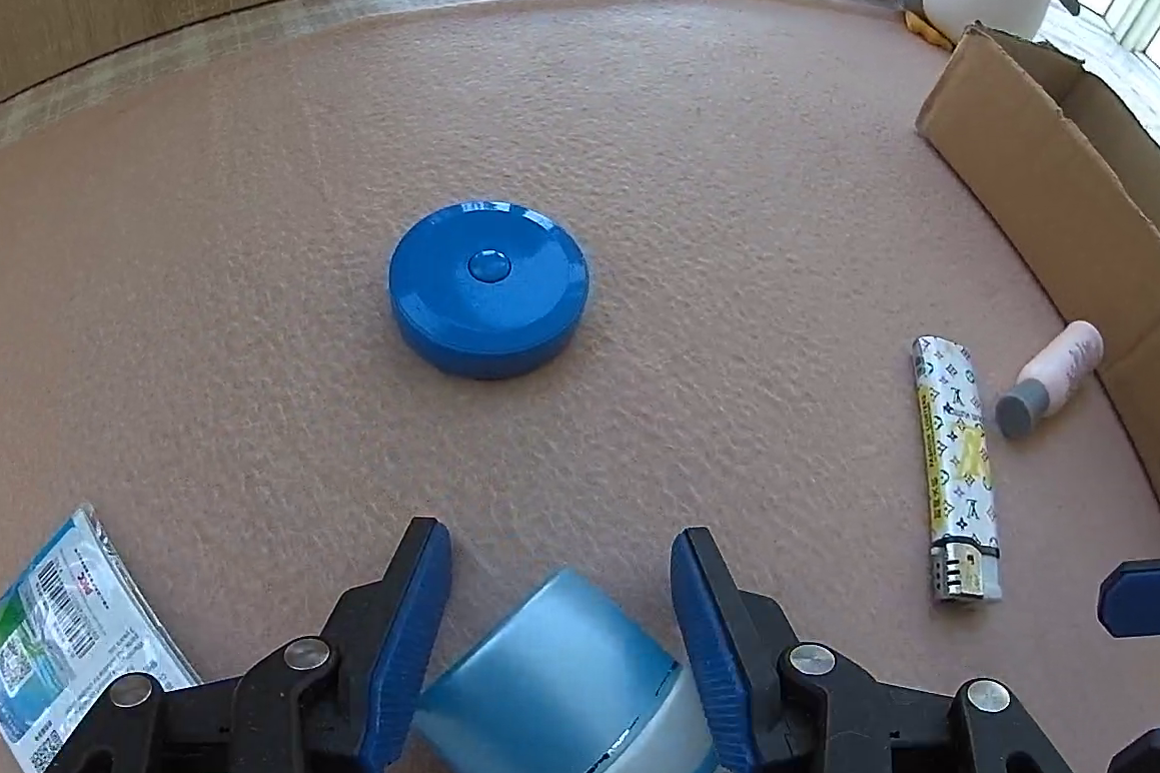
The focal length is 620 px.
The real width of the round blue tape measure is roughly 5 centimeters.
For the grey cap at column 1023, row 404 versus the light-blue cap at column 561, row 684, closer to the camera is the light-blue cap.
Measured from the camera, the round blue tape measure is 15 centimeters away.
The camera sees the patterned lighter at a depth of 16 centimeters.
